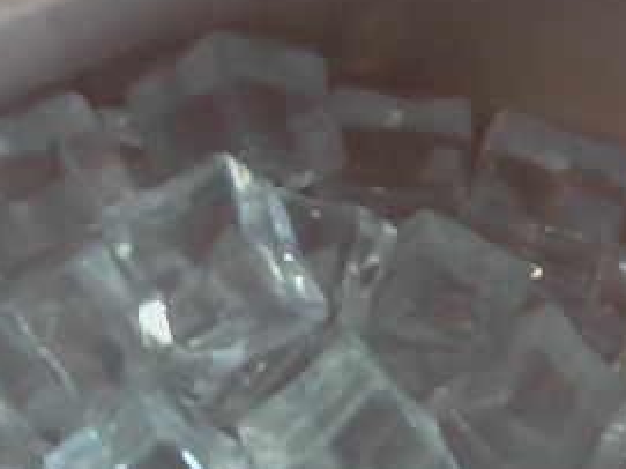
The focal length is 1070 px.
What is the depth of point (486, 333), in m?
0.171
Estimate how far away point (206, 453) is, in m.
0.156
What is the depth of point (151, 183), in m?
0.162
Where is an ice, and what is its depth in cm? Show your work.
Location: (246, 98)
Edges: (127, 96), (334, 118)
Size in the image = √((334 - 127)² + (118 - 96)²) = 208 px
Physical size ≈ 3.3 cm
Depth = focal length × physical size / size in the image = 1070 × 3.3 / 208 = 17.0 cm
